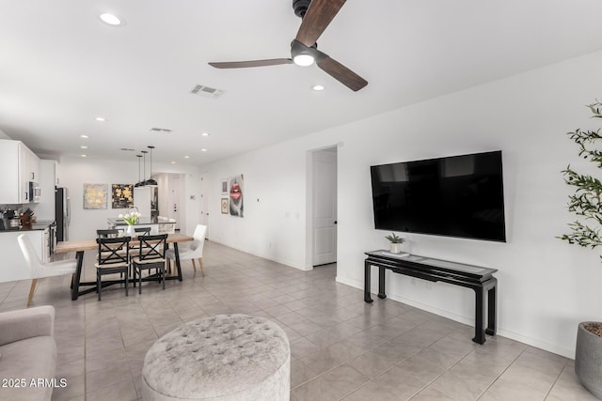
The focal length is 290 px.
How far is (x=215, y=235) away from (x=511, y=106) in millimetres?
8665

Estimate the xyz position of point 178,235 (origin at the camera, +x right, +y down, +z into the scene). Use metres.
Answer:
(-2.41, 0.68, 5.72)

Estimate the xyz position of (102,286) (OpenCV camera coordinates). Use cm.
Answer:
(-321, 139, 469)

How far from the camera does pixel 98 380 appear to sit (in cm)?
234

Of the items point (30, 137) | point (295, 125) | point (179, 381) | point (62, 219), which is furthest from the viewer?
point (62, 219)

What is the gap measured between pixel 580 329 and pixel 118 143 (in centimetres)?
793

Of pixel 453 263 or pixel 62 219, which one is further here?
pixel 62 219

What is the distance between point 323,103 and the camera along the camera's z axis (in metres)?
3.88

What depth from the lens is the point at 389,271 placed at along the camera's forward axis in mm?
4258

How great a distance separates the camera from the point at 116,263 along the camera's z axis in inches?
175

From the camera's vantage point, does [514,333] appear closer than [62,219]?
Yes

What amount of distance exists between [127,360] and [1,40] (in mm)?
2862

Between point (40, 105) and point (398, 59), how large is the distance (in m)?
4.56

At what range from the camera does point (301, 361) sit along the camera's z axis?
2.62m

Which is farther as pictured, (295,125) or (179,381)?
(295,125)

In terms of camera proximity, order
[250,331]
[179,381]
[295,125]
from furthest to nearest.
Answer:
[295,125]
[250,331]
[179,381]

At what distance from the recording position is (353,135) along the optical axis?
4770 mm

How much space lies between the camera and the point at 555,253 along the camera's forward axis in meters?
2.79

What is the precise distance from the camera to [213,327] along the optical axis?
2141mm

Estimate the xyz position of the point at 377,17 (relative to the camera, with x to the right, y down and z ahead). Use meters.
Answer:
(0.54, -1.29, 2.05)

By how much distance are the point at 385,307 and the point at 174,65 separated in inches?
149

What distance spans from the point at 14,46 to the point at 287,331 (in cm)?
360

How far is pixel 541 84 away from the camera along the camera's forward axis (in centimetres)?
286
